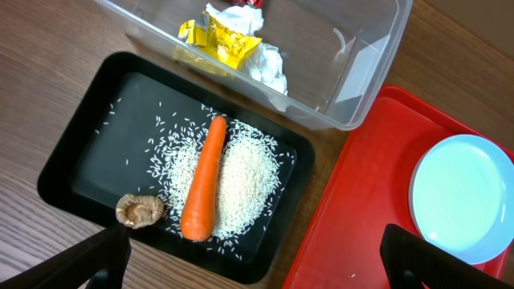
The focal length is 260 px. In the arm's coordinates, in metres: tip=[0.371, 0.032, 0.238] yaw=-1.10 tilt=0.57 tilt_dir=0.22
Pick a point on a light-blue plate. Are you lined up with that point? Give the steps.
Light-blue plate: pixel (461, 193)
Spot straight below the gripper: (226, 188)
Gap right in the picture ~ 0.356 m
Gap up in the picture ~ -0.010 m
Picture right, in the arm's axes = (cos(yaw), sin(yaw)) = (cos(-1.10), sin(-1.10)) = (0.454, -0.891)
Picture up, in the arm's axes = (-sin(yaw), cos(yaw)) = (0.891, 0.454)
Move = gap right * picture right + gap up * picture up = 0.356 * (0.454, -0.891) + (-0.010) * (0.891, 0.454) = (0.153, -0.322) m
New position = tip + move = (0.371, 0.032) + (0.153, -0.322) = (0.524, -0.290) m
Distance to move = sqrt(0.153**2 + (-0.322)**2) = 0.357 m
Lined up (within 0.02 m)? 0.357 >= 0.02, so no
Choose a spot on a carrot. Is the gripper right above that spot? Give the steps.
Carrot: pixel (197, 221)
Spot straight below the gripper: (226, 188)
Gap right in the picture ~ -0.033 m
Gap up in the picture ~ -0.034 m
Picture right, in the arm's axes = (cos(yaw), sin(yaw)) = (cos(-1.10), sin(-1.10)) = (0.454, -0.891)
Picture up, in the arm's axes = (-sin(yaw), cos(yaw)) = (0.891, 0.454)
Move = gap right * picture right + gap up * picture up = -0.033 * (0.454, -0.891) + (-0.034) * (0.891, 0.454) = (-0.045, 0.014) m
New position = tip + move = (0.371, 0.032) + (-0.045, 0.014) = (0.326, 0.046) m
Distance to move = sqrt((-0.045)**2 + 0.014**2) = 0.047 m
Lined up (within 0.02 m)? 0.047 >= 0.02, so no
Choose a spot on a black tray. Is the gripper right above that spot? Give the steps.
Black tray: pixel (88, 177)
Spot straight below the gripper: (226, 188)
Gap right in the picture ~ -0.166 m
Gap up in the picture ~ 0.014 m
Picture right, in the arm's axes = (cos(yaw), sin(yaw)) = (cos(-1.10), sin(-1.10)) = (0.454, -0.891)
Picture up, in the arm's axes = (-sin(yaw), cos(yaw)) = (0.891, 0.454)
Move = gap right * picture right + gap up * picture up = -0.166 * (0.454, -0.891) + 0.014 * (0.891, 0.454) = (-0.063, 0.154) m
New position = tip + move = (0.371, 0.032) + (-0.063, 0.154) = (0.308, 0.186) m
Distance to move = sqrt((-0.063)**2 + 0.154**2) = 0.166 m
Lined up (within 0.02 m)? 0.166 >= 0.02, so no
